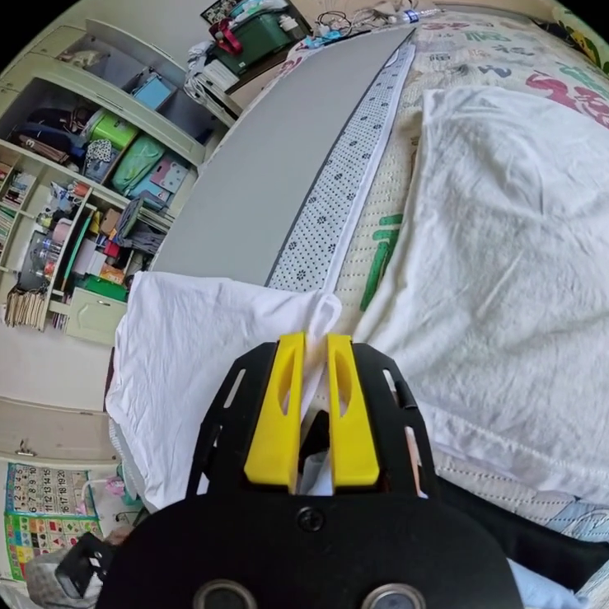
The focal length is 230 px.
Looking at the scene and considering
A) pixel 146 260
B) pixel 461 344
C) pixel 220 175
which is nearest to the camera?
pixel 461 344

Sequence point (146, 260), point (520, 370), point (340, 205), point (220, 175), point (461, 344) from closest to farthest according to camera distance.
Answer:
point (520, 370)
point (461, 344)
point (340, 205)
point (220, 175)
point (146, 260)

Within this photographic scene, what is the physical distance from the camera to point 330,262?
0.255m

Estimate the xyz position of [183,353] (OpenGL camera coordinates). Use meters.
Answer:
(-0.192, -0.071, -0.334)

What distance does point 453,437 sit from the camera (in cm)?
12.0

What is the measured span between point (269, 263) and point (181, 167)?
2.665 metres

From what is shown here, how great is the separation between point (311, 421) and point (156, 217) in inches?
93.91

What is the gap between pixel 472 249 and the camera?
15.5cm

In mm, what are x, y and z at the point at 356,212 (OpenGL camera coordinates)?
(59, 109, -262)

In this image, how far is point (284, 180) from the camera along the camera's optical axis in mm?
363

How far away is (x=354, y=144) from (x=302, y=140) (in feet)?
0.433

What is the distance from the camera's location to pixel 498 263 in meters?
0.137

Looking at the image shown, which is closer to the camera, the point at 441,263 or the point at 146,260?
the point at 441,263

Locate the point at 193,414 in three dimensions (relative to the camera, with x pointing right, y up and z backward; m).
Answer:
(-0.162, -0.151, -0.287)

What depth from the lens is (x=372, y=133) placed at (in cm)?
29.4

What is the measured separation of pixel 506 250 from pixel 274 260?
0.836 feet

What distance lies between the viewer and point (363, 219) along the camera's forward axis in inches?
10.10

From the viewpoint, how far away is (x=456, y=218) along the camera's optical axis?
172 mm

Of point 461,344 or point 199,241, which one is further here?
point 199,241

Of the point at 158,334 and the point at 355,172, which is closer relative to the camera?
the point at 355,172

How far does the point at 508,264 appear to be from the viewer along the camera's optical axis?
0.428ft

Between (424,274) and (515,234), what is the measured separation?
8.4 centimetres

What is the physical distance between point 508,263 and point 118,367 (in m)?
0.765
